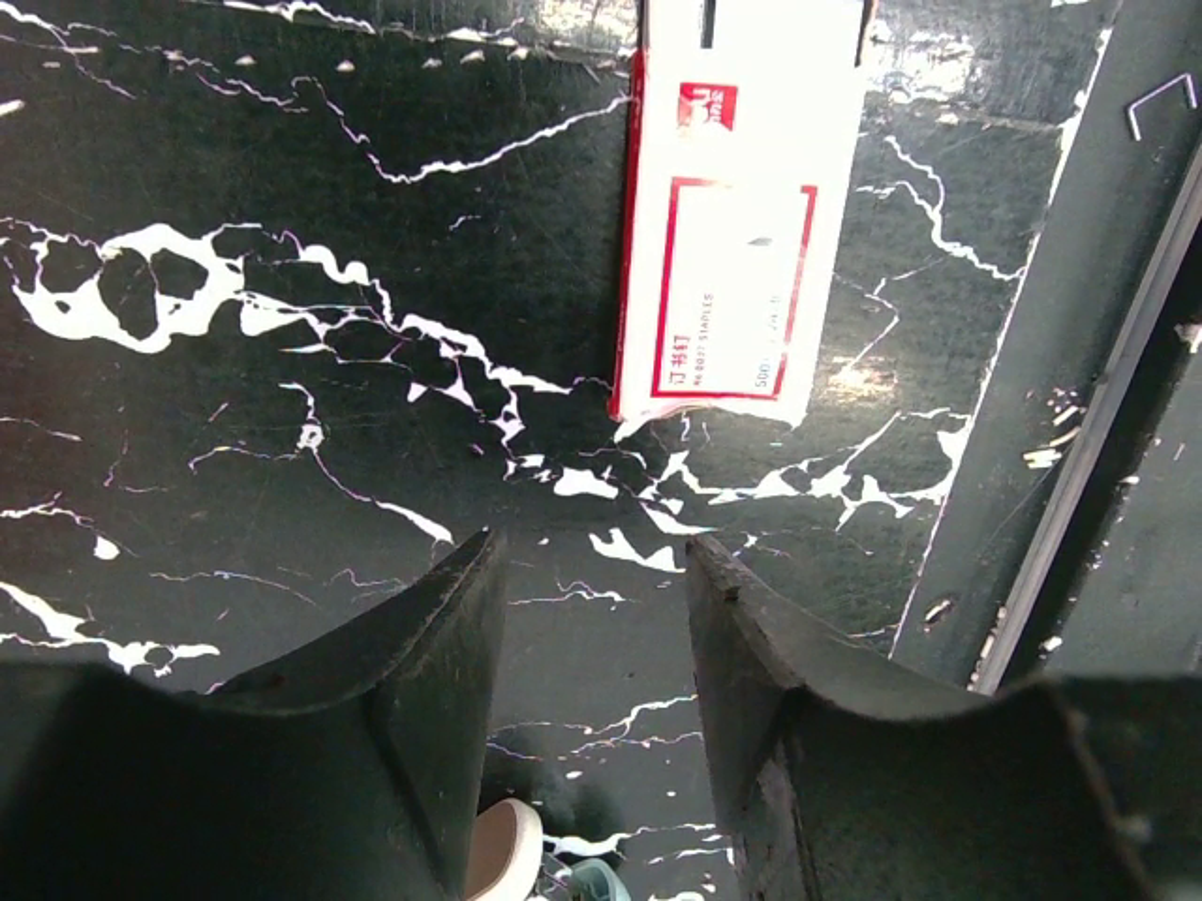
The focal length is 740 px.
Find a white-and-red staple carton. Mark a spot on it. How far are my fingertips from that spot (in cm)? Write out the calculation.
Where the fingertips would meet: pixel (594, 552), depth: about 14.9 cm
White-and-red staple carton: pixel (748, 85), depth: about 12.4 cm
Ahead = object depth - fingertip depth = 12.4 - 14.9 = -2.5 cm
Right of the fingertips: about 2.7 cm
Down from the fingertips: about -8.3 cm
Total distance = sqrt(ahead^2 + right^2 + down^2) = sqrt((-2.5)^2 + 2.7^2 + (-8.3)^2) = 9.1 cm
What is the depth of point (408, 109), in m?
0.132
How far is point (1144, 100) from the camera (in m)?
0.151
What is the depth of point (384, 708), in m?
0.071
